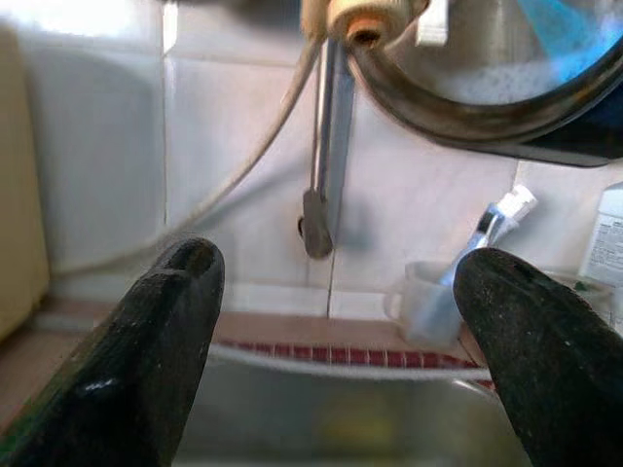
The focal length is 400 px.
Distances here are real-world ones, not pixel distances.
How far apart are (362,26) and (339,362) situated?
31.0 centimetres

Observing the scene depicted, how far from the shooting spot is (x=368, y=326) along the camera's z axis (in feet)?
1.524

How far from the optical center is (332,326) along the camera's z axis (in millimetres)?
458

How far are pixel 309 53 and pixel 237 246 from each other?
0.246m

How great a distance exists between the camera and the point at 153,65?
398 mm

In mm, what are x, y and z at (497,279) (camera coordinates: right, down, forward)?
(40, 11, 85)

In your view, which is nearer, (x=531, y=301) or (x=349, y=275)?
(x=531, y=301)

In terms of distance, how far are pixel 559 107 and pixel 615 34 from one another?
0.065 m

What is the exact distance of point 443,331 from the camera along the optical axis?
0.414m

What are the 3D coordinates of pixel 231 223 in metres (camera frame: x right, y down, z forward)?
(-0.092, -0.009, 0.441)

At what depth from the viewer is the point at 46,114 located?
1.320 feet

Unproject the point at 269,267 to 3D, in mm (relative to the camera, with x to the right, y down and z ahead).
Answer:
(-51, 42, 458)

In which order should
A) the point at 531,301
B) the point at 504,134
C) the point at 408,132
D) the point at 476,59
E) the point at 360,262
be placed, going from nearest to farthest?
the point at 531,301 < the point at 476,59 < the point at 504,134 < the point at 408,132 < the point at 360,262

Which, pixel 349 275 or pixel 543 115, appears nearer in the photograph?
pixel 543 115

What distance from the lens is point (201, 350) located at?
0.282 ft

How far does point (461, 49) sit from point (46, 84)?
40.5 cm

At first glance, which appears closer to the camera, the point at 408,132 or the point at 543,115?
the point at 543,115

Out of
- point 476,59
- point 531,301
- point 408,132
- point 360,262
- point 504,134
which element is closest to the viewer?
point 531,301

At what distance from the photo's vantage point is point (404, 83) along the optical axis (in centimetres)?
35.7

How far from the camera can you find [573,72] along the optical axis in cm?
32.2

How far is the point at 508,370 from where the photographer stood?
0.080 meters

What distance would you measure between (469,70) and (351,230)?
201 millimetres

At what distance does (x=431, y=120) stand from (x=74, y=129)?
1.201ft
